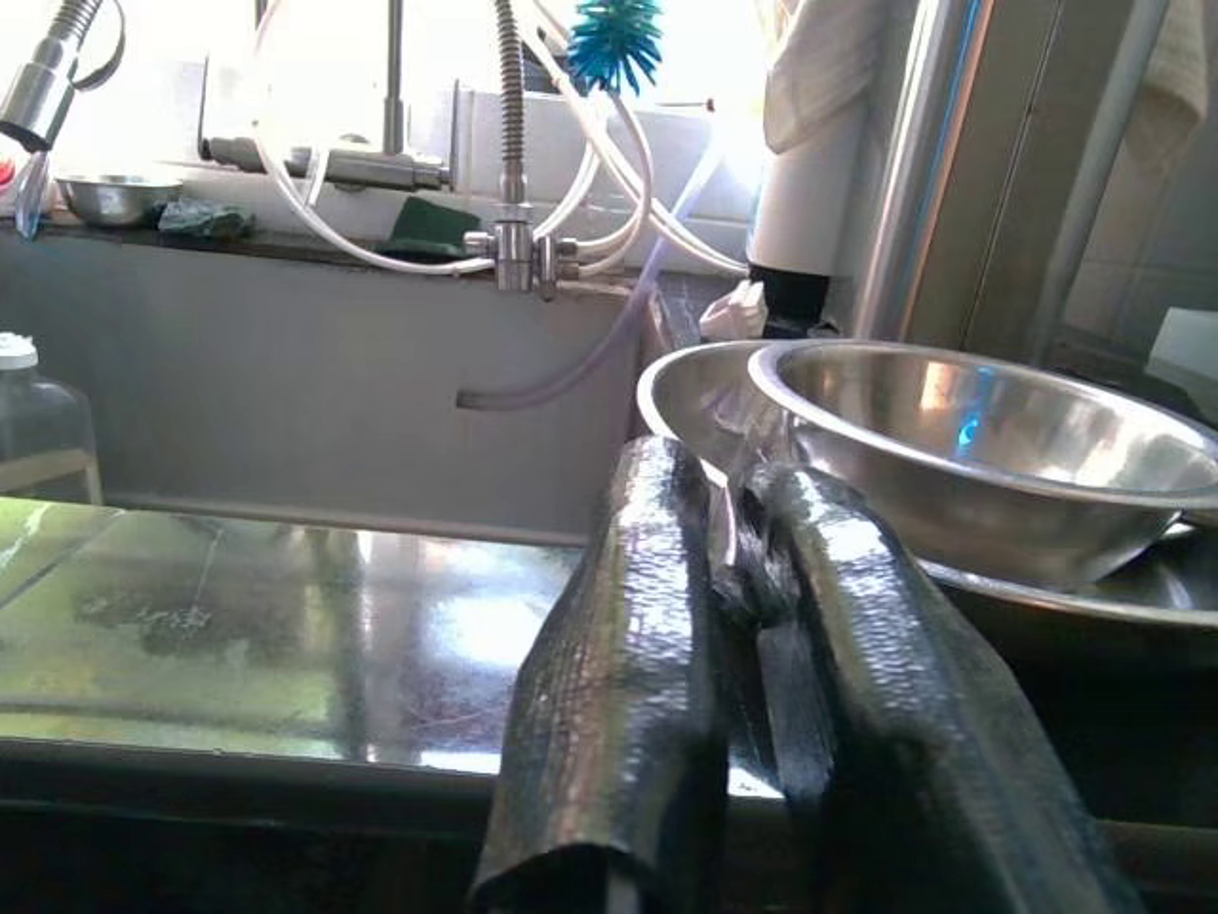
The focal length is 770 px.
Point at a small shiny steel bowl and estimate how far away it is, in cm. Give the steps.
Pixel: (111, 200)
Opposite edges: (119, 176), (119, 227)
Size in the image = 227 - 176 = 51 px
Real size ≈ 3.7 cm
Distance from the camera = focal length · real size / size in the image = 770 · 3.7 / 51 = 55.9 cm
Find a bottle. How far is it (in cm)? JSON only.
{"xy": [48, 452], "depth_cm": 52.7}
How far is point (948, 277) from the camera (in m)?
0.39
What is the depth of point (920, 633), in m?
0.06
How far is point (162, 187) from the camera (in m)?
0.57
